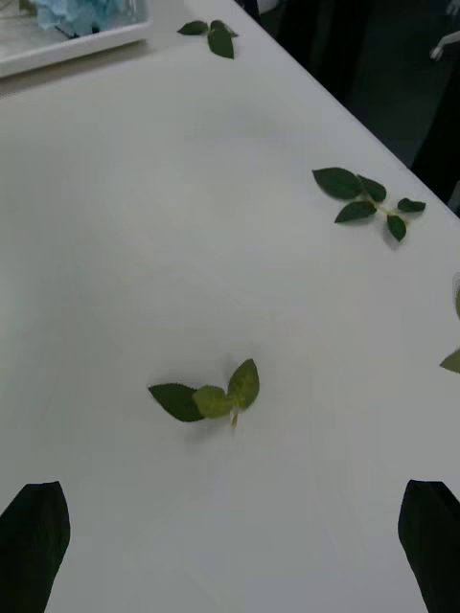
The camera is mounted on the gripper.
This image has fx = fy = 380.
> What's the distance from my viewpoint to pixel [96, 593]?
It's roughly 12.5 inches from the lens.
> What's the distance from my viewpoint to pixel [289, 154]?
It's roughly 21.7 inches from the lens.
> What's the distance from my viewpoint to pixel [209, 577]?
It's roughly 12.7 inches from the lens.
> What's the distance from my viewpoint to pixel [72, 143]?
It's roughly 22.2 inches from the lens.
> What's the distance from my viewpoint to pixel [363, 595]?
It's roughly 12.5 inches from the lens.
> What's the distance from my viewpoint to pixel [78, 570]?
It's roughly 12.8 inches from the lens.
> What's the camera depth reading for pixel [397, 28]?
The camera is 77.8 inches from pixel [397, 28].
